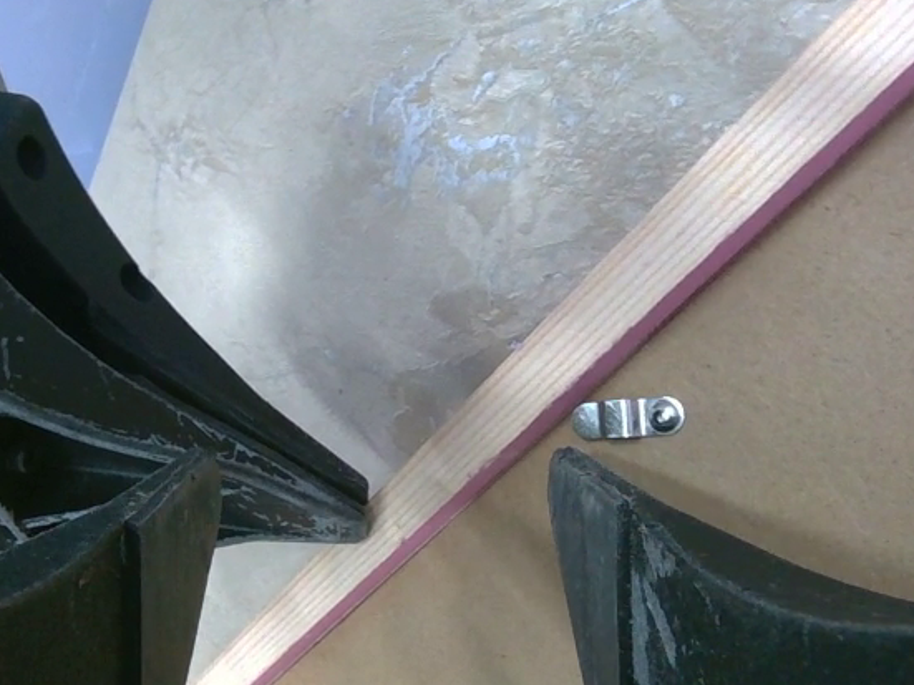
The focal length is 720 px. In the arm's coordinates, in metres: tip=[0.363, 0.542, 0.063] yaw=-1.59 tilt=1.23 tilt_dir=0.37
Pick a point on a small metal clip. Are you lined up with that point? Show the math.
Small metal clip: at (619, 418)
Where the gripper would land if lowered vertically: (477, 468)
Error right in the image ≈ 0.036 m
Error up in the image ≈ 0.009 m
Image right, in the arm's axes = (cos(yaw), sin(yaw)) = (cos(-1.59), sin(-1.59)) = (-0.019, -1.000)
Image up, in the arm's axes = (-sin(yaw), cos(yaw)) = (1.000, -0.019)
Move = error right × image right + error up × image up = 0.036 × (-0.019, -1.000) + 0.009 × (1.000, -0.019) = (0.008, -0.036) m
Target = tip + move = (0.363, 0.542) + (0.008, -0.036) = (0.371, 0.506) m
Length of the move = √(0.008² + (-0.036)²) = 0.037 m
Lined up (within 0.02 m)? 0.037 ≥ 0.02, so no
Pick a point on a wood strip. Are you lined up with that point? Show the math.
Wood strip: at (913, 20)
Where the gripper would land if lowered vertically: (477, 468)
Error right in the image ≈ 0.093 m
Error up in the image ≈ 0.068 m
Image right, in the arm's axes = (cos(yaw), sin(yaw)) = (cos(-1.59), sin(-1.59)) = (-0.019, -1.000)
Image up, in the arm's axes = (-sin(yaw), cos(yaw)) = (1.000, -0.019)
Move = error right × image right + error up × image up = 0.093 × (-0.019, -1.000) + 0.068 × (1.000, -0.019) = (0.066, -0.094) m
Target = tip + move = (0.363, 0.542) + (0.066, -0.094) = (0.429, 0.448) m
Length of the move = √(0.066² + (-0.094)²) = 0.115 m
Lined up (within 0.02 m)? 0.115 ≥ 0.02, so no
